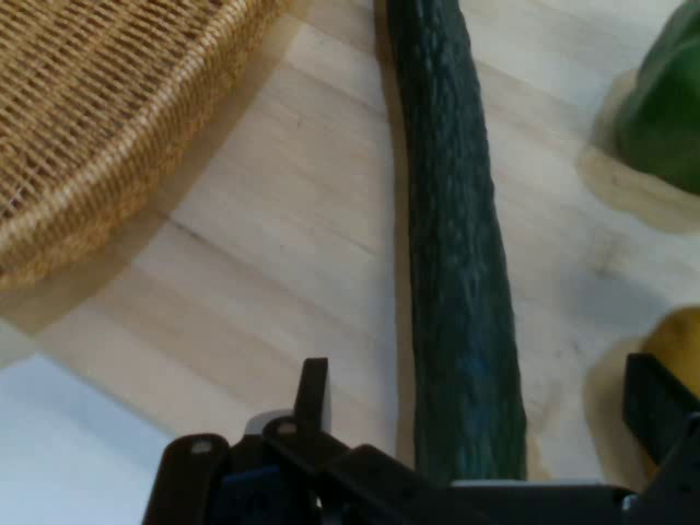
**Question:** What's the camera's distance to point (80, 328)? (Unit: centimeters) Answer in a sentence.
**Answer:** Along the camera's viewing axis, point (80, 328) is 26.6 centimeters out.

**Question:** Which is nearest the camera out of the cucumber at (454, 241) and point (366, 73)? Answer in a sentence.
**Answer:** Of the two, the cucumber at (454, 241) and point (366, 73), the one nearest the camera is the cucumber at (454, 241).

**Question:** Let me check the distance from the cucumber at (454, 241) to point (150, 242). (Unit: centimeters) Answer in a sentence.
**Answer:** distance from the cucumber at (454, 241) to point (150, 242) is roughly 12.8 centimeters

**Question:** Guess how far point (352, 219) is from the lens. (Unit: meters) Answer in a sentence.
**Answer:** Looking through the camera, point (352, 219) is about 0.285 meters away.

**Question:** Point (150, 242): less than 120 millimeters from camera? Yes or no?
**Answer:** no

